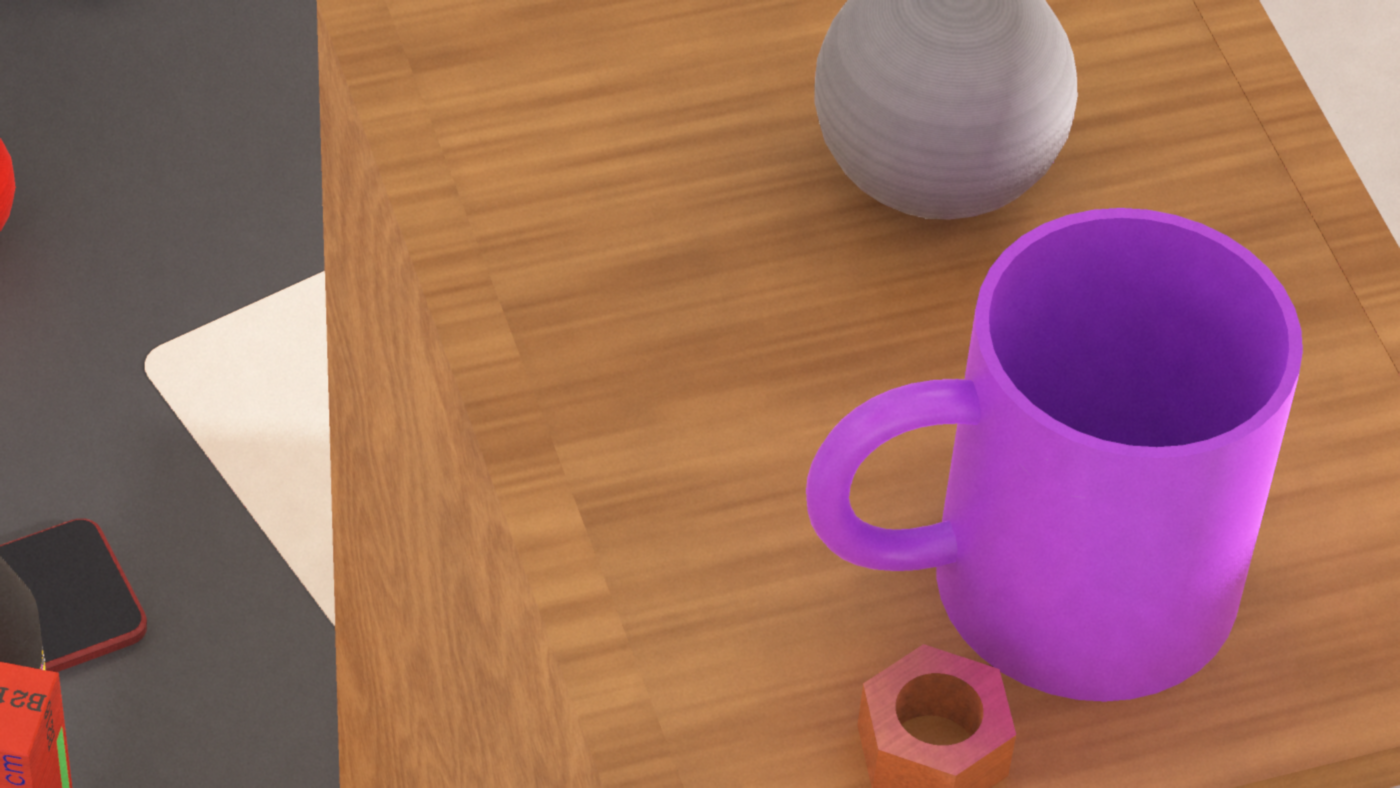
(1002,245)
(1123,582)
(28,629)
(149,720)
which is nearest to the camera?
(1123,582)

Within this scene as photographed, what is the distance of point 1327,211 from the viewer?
105.5 cm

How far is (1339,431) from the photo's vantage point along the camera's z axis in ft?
3.31

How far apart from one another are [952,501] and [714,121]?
164 mm

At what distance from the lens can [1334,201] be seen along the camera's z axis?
1.06 m

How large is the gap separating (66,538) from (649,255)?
0.77 meters

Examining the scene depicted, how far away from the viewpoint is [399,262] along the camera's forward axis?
104.6cm

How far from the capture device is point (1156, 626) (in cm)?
93.2

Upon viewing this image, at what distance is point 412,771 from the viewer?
1207mm

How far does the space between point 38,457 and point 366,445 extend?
0.65 m

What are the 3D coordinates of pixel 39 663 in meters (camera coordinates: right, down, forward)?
(-0.256, 0.104, 1.571)

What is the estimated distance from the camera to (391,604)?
1.18 meters

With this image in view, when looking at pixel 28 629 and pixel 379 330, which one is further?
pixel 28 629

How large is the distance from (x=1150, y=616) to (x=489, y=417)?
0.17m

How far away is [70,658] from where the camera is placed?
5.610ft

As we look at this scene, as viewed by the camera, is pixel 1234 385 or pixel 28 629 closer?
pixel 1234 385

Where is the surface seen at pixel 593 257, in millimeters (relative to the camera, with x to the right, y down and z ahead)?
(-27, -35, 1033)
